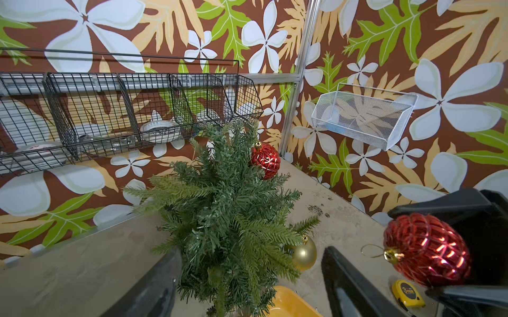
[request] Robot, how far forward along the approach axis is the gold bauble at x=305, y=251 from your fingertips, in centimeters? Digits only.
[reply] 13.8
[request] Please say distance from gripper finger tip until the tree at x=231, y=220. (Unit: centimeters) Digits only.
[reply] 18.4
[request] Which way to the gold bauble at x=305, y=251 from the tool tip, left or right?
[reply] right
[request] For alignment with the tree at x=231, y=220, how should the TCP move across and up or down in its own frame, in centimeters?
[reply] left by 3.2, then down by 11.6
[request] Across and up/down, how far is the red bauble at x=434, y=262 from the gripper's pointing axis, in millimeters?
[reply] right by 134, then down by 36
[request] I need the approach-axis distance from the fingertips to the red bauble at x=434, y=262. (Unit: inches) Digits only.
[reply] 0.8
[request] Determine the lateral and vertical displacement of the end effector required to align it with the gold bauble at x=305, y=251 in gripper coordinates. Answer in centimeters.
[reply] right by 8.9, then down by 18.1
